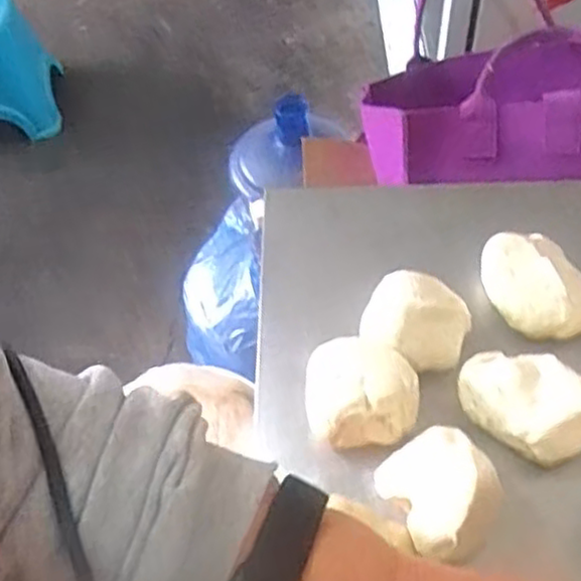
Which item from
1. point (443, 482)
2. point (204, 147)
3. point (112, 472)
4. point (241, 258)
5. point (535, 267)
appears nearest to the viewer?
point (112, 472)

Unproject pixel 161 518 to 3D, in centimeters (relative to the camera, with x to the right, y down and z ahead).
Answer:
(-5.0, 8.9, 29.2)

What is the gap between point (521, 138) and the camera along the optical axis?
682mm

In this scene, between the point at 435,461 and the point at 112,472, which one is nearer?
the point at 112,472

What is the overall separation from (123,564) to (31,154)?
66.55 inches

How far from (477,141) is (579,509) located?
366mm

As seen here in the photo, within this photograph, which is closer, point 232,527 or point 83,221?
point 232,527

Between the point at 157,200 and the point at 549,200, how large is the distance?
1314 mm

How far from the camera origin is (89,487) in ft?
0.95

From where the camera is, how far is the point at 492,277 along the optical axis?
0.52 metres

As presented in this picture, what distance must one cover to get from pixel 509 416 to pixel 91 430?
275 millimetres

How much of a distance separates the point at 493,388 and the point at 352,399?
0.315ft

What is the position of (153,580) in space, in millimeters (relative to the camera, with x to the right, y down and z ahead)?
(-53, 113, 295)

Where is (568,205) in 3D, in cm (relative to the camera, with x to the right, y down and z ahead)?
(23.0, -7.0, 58.2)

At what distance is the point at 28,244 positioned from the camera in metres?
1.78

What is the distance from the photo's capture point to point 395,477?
44.7cm

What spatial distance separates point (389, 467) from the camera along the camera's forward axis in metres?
0.46

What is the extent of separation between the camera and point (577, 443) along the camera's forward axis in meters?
0.45

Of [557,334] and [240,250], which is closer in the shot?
[557,334]

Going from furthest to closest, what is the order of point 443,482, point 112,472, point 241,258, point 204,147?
point 204,147 → point 241,258 → point 443,482 → point 112,472

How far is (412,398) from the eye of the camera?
46.6 cm

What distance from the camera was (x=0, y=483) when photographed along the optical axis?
279mm

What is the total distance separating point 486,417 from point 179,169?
1.42 m
